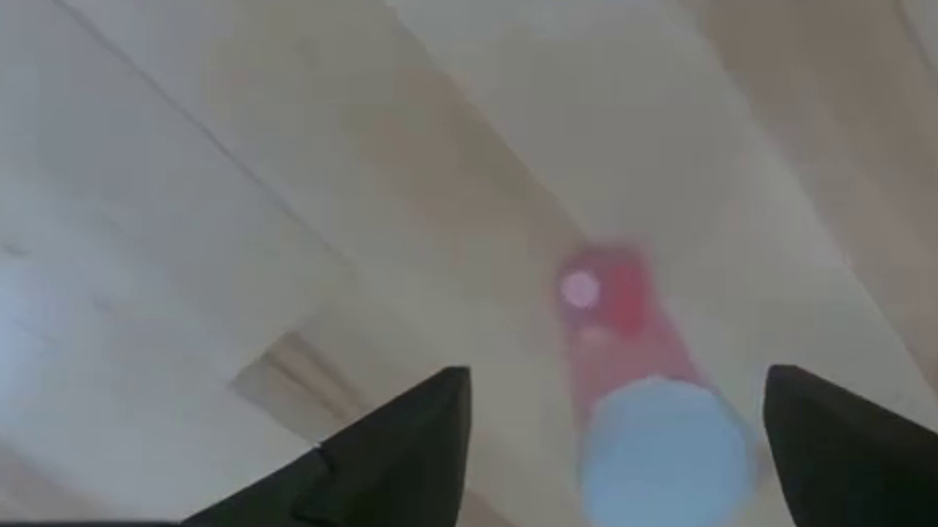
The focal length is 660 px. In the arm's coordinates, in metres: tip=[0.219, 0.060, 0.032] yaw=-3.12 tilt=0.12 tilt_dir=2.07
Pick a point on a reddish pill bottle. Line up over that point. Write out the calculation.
Reddish pill bottle: pixel (641, 418)
Where the gripper would land: (621, 389)
Error right in the picture ≈ 0.001 m
Error up in the picture ≈ 0.003 m
Picture right, in the arm's axes = (cos(yaw), sin(yaw)) = (cos(-3.12), sin(-3.12)) = (-1.000, -0.022)
Picture up, in the arm's axes = (-sin(yaw), cos(yaw)) = (0.022, -1.000)
Move = error right × picture right + error up × picture up = 0.001 × (-1.000, -0.022) + 0.003 × (0.022, -1.000) = (-0.001, -0.003) m
Target = tip + move = (0.219, 0.060) + (-0.001, -0.003) = (0.218, 0.057) m
Distance to move = √((-0.001)² + (-0.003)²) = 0.003 m
Lined up before moving (within 0.02 m)? 0.003 < 0.02, so yes
